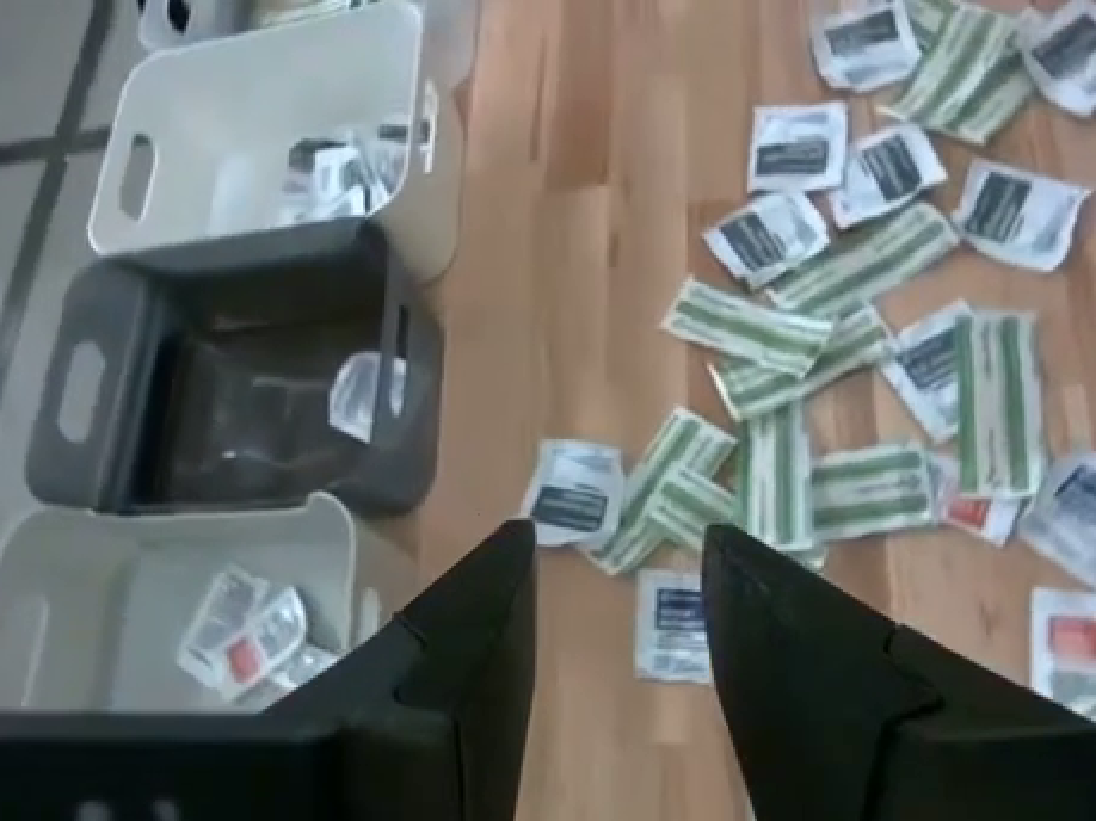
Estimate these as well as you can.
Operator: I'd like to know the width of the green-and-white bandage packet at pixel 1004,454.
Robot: about 3.3 cm
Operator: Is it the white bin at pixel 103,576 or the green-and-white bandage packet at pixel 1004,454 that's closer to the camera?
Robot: the green-and-white bandage packet
